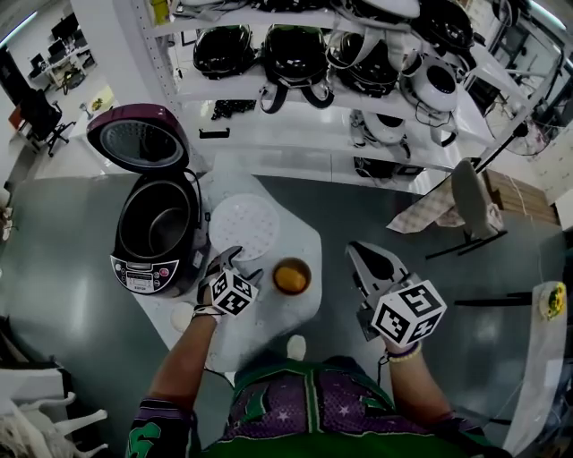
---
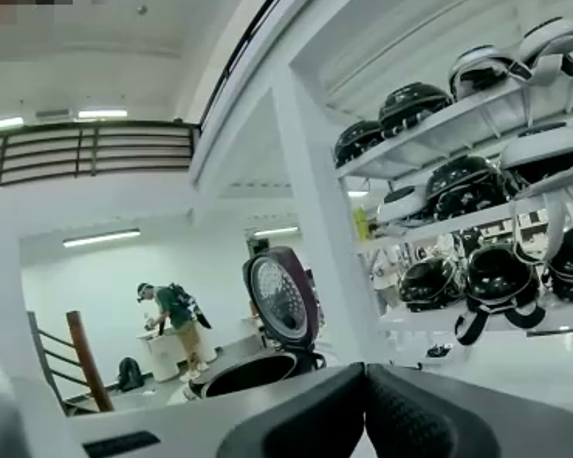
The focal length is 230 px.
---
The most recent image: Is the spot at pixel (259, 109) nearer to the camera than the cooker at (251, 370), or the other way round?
That would be the cooker at (251, 370).
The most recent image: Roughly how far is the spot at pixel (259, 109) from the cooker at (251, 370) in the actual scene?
That's roughly 1.79 metres.
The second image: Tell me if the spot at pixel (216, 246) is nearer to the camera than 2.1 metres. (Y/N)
N
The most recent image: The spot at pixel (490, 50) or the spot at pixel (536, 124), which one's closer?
The spot at pixel (490, 50) sits closer.
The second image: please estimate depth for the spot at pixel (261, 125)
Depth: 2.06 metres.
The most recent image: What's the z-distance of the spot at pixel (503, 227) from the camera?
The camera is 3.97 metres from the spot at pixel (503, 227).
